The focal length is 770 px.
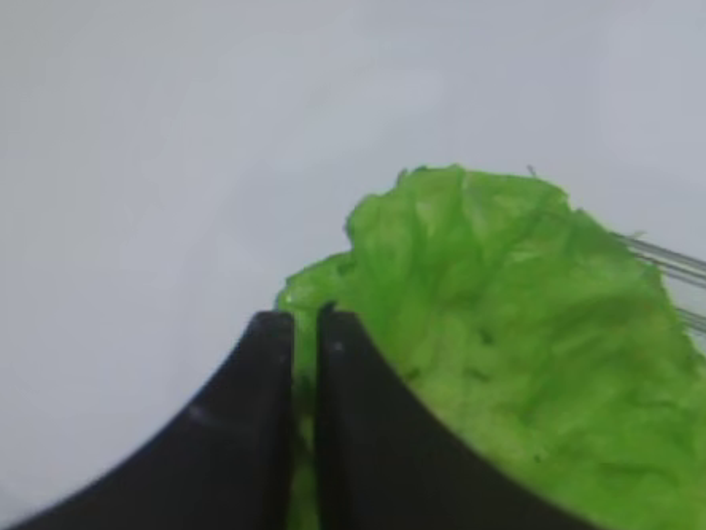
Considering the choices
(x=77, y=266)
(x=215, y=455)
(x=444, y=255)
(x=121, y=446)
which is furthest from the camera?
(x=77, y=266)

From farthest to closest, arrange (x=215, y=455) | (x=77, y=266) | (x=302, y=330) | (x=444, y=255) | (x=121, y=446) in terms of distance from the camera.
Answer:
(x=77, y=266)
(x=121, y=446)
(x=444, y=255)
(x=302, y=330)
(x=215, y=455)

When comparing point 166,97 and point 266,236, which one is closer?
point 266,236

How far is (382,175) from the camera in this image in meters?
0.271

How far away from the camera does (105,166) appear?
30.5cm

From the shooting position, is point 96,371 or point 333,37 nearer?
point 96,371

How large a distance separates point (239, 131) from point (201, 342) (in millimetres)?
87

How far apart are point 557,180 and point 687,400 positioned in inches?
3.94

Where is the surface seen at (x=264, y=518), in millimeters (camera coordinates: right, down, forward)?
(-8, 21, 67)

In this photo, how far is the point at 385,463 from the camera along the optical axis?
76mm

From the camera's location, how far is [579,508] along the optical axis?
0.543ft

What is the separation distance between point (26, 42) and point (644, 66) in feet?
0.882

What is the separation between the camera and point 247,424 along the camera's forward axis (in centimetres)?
8.4

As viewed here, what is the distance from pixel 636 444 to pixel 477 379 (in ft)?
0.123

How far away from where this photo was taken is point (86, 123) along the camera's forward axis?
1.045ft

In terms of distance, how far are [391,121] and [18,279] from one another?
0.153 m

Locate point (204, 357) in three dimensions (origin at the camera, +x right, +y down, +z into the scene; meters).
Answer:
(-0.049, 0.030, 0.256)

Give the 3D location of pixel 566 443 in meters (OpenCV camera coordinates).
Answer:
(0.044, 0.037, 0.167)

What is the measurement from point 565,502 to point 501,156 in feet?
0.424

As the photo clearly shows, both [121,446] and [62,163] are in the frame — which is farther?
[62,163]

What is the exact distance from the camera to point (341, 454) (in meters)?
0.079

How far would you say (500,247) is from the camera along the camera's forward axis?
156mm

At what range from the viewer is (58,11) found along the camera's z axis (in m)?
0.357
